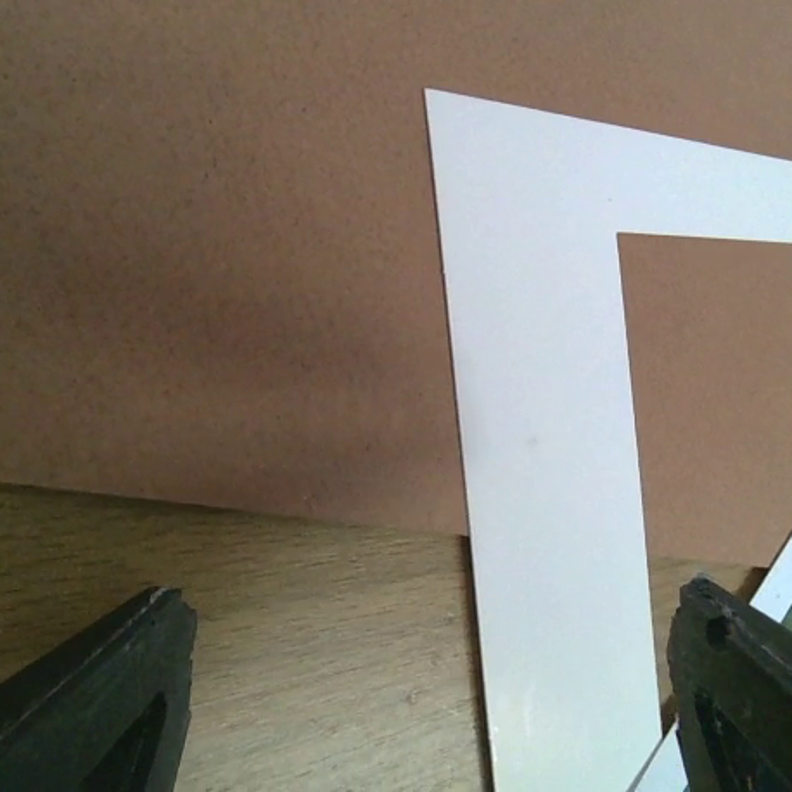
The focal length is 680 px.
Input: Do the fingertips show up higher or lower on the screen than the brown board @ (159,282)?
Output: lower
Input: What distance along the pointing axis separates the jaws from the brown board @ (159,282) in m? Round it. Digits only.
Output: 0.02
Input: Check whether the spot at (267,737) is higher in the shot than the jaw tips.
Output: no
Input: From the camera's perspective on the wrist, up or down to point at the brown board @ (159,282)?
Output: up
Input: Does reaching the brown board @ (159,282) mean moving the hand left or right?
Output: left
